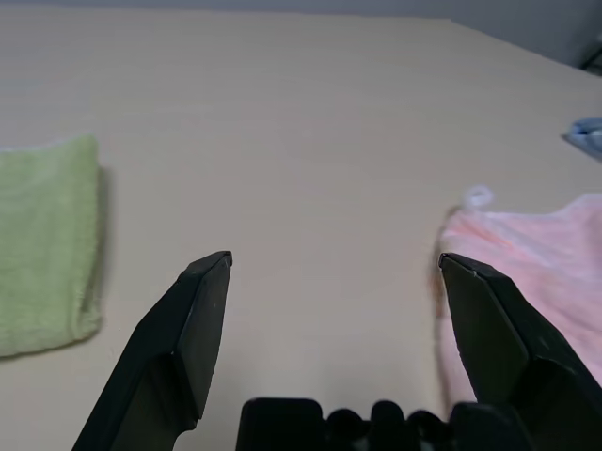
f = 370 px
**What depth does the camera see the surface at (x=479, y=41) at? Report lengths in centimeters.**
Approx. 92.5 centimeters.

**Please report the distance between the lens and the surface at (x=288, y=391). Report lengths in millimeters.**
Approx. 189 millimeters.

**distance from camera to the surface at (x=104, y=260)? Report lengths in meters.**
Approx. 0.249 meters.

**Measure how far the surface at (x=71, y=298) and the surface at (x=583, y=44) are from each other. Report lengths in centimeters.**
Approx. 246.5 centimeters.

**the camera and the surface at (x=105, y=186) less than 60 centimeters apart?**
Yep.

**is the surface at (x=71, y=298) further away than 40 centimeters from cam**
Nope.

